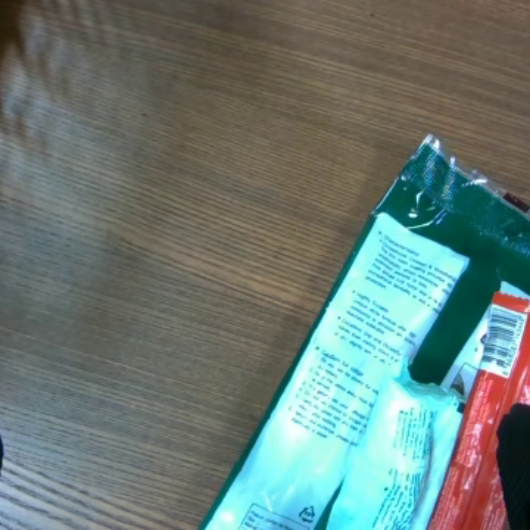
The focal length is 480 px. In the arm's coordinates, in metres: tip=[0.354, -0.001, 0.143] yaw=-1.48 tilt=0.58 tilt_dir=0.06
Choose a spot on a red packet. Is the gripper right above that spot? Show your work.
Red packet: pixel (529, 324)
Spot straight below the gripper: (241, 366)
Gap right in the picture ≈ 0.132 m
Gap up in the picture ≈ 0.023 m
Picture right, in the arm's axes = (cos(yaw), sin(yaw)) = (cos(-1.48), sin(-1.48)) = (0.091, -0.996)
Picture up, in the arm's axes = (-sin(yaw), cos(yaw)) = (0.996, 0.091)
Move = gap right × picture right + gap up × picture up = 0.132 × (0.091, -0.996) + 0.023 × (0.996, 0.091) = (0.035, -0.129) m
Target = tip + move = (0.354, -0.001) + (0.035, -0.129) = (0.389, -0.130) m
Distance to move = √(0.035² + (-0.129)²) = 0.134 m
Lined up (within 0.02 m)? 0.134 ≥ 0.02, so no
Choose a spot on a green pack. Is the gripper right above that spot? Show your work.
Green pack: pixel (457, 243)
Spot straight below the gripper: (241, 366)
Gap right in the picture ≈ 0.112 m
Gap up in the picture ≈ 0.066 m
Picture right, in the arm's axes = (cos(yaw), sin(yaw)) = (cos(-1.48), sin(-1.48)) = (0.091, -0.996)
Picture up, in the arm's axes = (-sin(yaw), cos(yaw)) = (0.996, 0.091)
Move = gap right × picture right + gap up × picture up = 0.112 × (0.091, -0.996) + 0.066 × (0.996, 0.091) = (0.076, -0.106) m
Target = tip + move = (0.354, -0.001) + (0.076, -0.106) = (0.430, -0.107) m
Distance to move = √(0.076² + (-0.106)²) = 0.130 m
Lined up (within 0.02 m)? 0.130 ≥ 0.02, so no
